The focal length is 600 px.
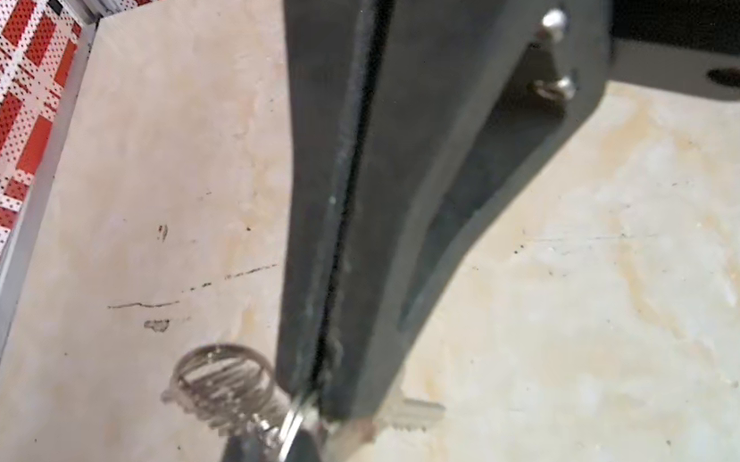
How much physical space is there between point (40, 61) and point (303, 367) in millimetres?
676

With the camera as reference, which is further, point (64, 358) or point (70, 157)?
point (70, 157)

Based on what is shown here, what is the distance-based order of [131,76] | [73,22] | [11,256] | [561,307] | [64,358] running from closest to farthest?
[561,307]
[64,358]
[11,256]
[131,76]
[73,22]

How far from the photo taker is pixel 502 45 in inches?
3.16

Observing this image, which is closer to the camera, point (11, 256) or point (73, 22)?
point (11, 256)

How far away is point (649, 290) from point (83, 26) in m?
0.655

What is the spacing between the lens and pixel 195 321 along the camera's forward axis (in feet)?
1.473

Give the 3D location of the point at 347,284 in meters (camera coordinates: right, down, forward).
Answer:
(-0.004, 0.007, 0.093)

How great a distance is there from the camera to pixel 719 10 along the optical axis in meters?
0.111

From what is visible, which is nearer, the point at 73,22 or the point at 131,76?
the point at 131,76

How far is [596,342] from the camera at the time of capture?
1.252ft

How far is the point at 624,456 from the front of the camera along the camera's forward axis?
1.165ft

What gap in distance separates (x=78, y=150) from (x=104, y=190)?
0.070 m

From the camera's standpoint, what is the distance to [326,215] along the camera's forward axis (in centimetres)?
9.2

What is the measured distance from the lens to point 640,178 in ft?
1.368

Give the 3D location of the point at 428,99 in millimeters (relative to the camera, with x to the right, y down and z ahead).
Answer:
(8, -17, 83)

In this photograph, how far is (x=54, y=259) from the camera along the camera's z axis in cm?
51.0

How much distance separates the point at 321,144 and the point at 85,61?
67.6 centimetres

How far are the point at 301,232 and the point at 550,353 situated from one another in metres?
0.316

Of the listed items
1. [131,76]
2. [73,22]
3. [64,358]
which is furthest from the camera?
[73,22]

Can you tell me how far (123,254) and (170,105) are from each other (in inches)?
5.85

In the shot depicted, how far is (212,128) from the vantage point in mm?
531

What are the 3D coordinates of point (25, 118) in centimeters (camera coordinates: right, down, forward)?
(-37.8, -11.4, 60.2)
